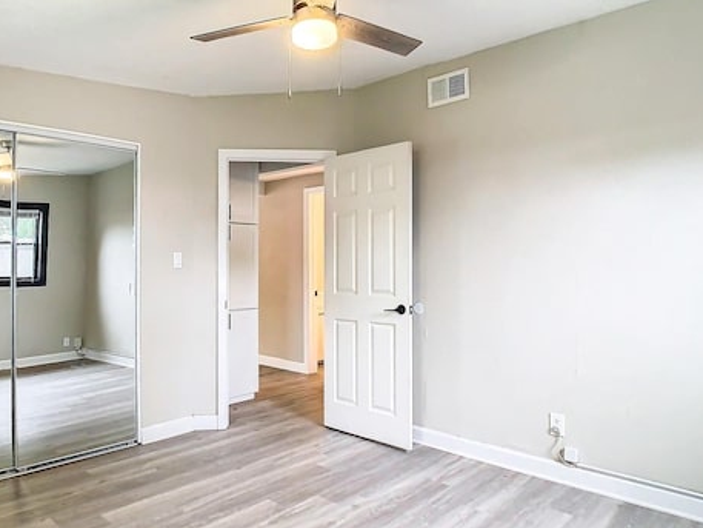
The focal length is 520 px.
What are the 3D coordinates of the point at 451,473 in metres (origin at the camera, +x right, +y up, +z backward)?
(0.59, -1.27, -3.17)

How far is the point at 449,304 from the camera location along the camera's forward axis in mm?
3553

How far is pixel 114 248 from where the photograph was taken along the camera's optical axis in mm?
3528

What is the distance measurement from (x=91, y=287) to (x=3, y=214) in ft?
2.31

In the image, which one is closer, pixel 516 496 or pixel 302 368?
pixel 516 496

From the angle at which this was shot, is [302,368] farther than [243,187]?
Yes

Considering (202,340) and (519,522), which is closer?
(519,522)

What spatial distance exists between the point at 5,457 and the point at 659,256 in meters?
3.89

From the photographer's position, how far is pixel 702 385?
267 cm

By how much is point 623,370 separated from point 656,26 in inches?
69.2

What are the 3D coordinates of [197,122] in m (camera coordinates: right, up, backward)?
(-1.17, 1.07, -3.89)

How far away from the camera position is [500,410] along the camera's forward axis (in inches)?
130

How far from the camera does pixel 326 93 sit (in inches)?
160

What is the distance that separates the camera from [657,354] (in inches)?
110

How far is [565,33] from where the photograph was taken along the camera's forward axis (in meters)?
3.10

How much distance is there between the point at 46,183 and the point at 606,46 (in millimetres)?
3386

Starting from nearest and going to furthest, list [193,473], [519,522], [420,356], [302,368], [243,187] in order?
[519,522], [193,473], [420,356], [243,187], [302,368]

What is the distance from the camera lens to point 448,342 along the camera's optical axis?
355 cm

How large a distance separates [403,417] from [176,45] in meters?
2.72

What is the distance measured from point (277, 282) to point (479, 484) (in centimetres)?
385

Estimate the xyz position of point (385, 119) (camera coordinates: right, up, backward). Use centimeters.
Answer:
(24, 106, -391)

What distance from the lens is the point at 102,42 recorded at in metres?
2.84

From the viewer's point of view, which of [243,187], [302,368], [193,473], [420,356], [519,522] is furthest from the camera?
[302,368]
